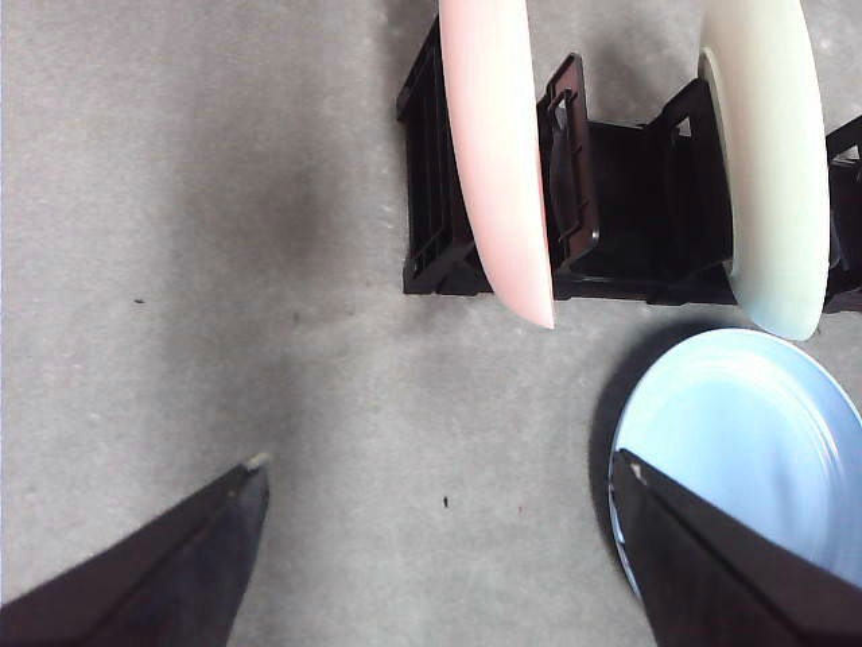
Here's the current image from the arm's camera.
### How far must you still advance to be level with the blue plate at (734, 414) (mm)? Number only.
235

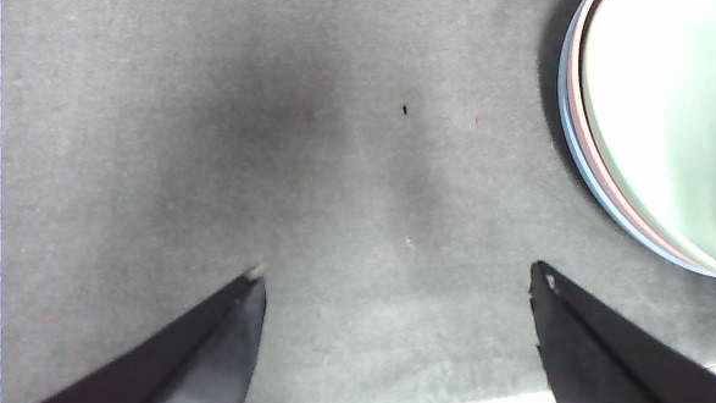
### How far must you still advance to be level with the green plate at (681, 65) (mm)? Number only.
252

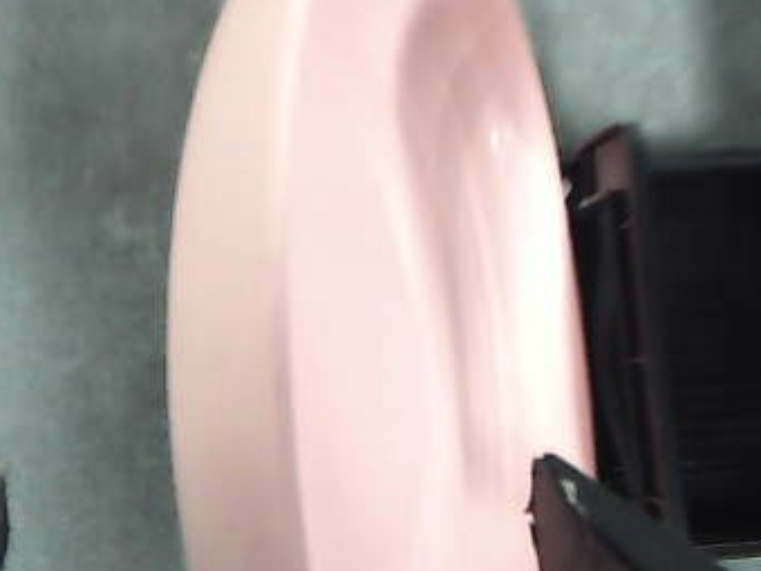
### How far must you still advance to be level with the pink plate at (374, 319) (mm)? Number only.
103

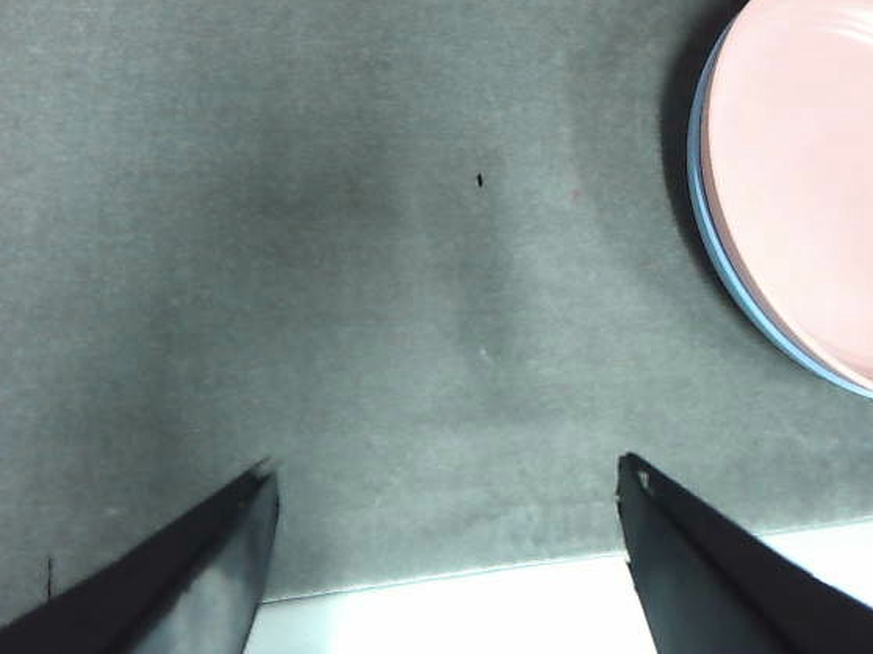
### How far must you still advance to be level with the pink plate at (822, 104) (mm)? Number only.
242

